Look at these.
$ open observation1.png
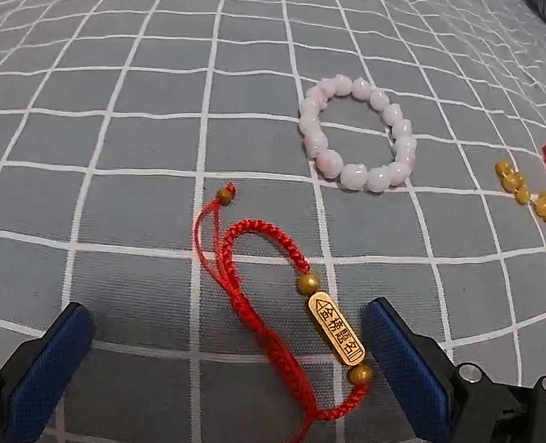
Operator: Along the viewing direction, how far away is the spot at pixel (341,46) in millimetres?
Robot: Approx. 210 millimeters
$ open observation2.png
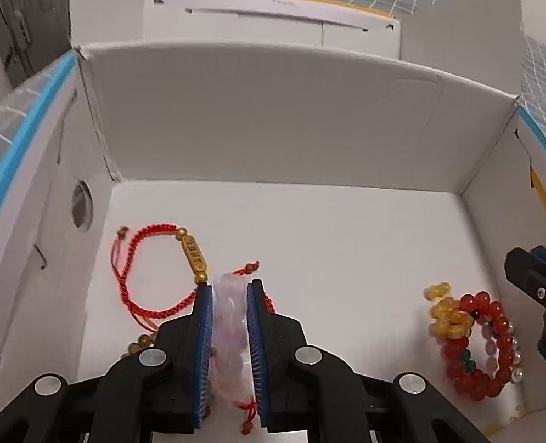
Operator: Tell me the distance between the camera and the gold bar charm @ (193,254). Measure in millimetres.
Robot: Approx. 220 millimeters
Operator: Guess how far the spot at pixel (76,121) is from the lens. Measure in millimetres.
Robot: Approx. 169 millimeters
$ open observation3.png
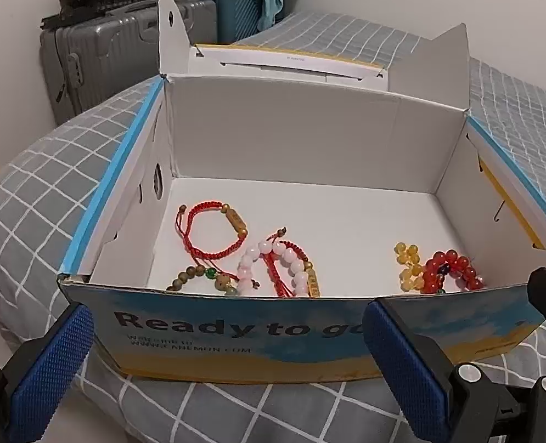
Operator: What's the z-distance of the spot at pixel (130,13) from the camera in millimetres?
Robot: Approx. 618 millimeters
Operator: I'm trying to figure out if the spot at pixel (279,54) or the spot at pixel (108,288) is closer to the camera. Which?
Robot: The spot at pixel (108,288)
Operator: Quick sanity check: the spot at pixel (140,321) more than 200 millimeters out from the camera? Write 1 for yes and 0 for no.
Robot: 0
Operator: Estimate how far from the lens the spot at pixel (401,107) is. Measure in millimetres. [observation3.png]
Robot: Approx. 322 millimeters
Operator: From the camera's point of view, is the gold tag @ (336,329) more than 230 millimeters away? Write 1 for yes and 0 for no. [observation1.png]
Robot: 0
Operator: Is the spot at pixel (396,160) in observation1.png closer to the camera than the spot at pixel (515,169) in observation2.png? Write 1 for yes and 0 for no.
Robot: 1
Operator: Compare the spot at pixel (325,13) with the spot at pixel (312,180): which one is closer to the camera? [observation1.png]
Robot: The spot at pixel (312,180)
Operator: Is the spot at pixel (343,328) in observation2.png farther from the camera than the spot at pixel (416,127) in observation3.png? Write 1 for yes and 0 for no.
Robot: 0
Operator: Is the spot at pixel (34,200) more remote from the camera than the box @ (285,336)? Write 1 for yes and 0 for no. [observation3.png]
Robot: 1
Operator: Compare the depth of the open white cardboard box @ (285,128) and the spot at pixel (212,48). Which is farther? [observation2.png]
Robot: The open white cardboard box @ (285,128)
